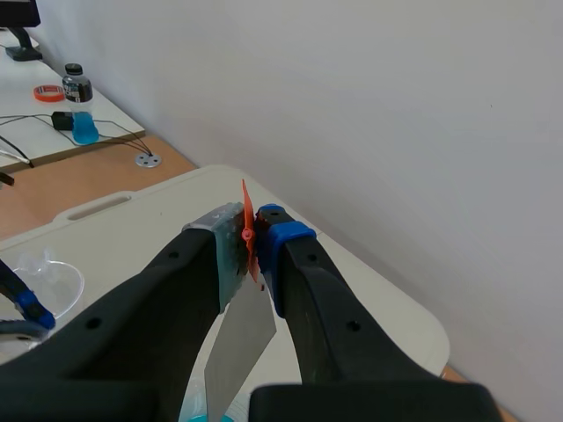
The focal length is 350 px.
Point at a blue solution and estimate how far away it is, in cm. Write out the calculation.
Position in the image: (84, 132)
Edges: (85, 112), (85, 144)
Apparent size = 144 - 112 = 32 px
Real size ~ 9.4 cm
Depth = focal length * real size / apparent size = 350 * 9.4 / 32 = 102.8 cm
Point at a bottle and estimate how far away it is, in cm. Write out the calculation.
Position in the image: (76, 85)
Edges: (72, 63), (88, 144)
Apparent size = sqrt((88 - 72)**2 + (144 - 63)**2) = 83 px
Real size ~ 22.5 cm
Depth = focal length * real size / apparent size = 350 * 22.5 / 83 = 94.9 cm
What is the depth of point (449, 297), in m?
0.670
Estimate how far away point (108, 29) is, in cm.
107.2
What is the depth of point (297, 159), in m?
0.787
